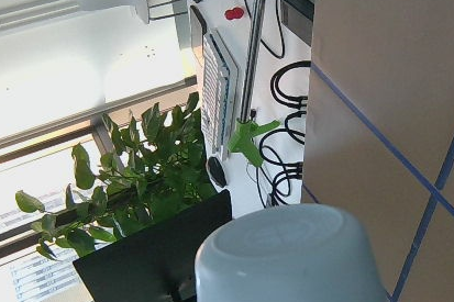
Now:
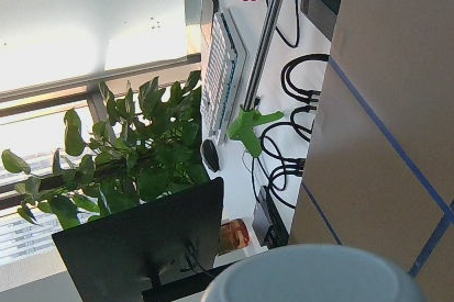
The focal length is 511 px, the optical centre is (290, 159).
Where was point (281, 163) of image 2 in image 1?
[283, 168]
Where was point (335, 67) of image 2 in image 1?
[318, 71]
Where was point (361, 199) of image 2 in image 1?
[357, 192]
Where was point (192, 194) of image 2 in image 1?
[200, 208]
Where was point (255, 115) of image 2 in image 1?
[252, 127]
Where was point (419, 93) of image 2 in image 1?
[393, 86]
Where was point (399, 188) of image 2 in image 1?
[389, 176]
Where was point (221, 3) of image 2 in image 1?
[209, 25]
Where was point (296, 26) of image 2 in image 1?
[280, 38]
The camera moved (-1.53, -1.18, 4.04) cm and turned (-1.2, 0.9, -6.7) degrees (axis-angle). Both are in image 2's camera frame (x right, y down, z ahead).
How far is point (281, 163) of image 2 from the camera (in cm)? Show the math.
In image 1: (283, 168)
Lens distortion: small
Corrected for the turn = (283, 168) rotated by (1.2, -0.9, 6.7) degrees = (275, 156)
Parallax in y = 156 − 163 = -7 px, too small to triangulate
Depth by eye ≈ 100.8 cm
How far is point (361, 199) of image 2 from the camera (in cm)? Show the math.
In image 1: (357, 192)
Lens distortion: small
Corrected for the turn = (357, 192) rotated by (1.2, -0.9, 6.7) degrees = (345, 188)
Parallax in x = 345 − 361 = -16 px
Pixels from centre = 345 − 290 = 55 px
Depth = (focal length × move right − pixels from centre × move ahead) ÷ parallax = (511 × (-1.53) − 55 × 4.04) ÷ (-16) = (-781.83 − 222.2) ÷ (-16) = -1004.03 ÷ (-16) = 62.8 cm
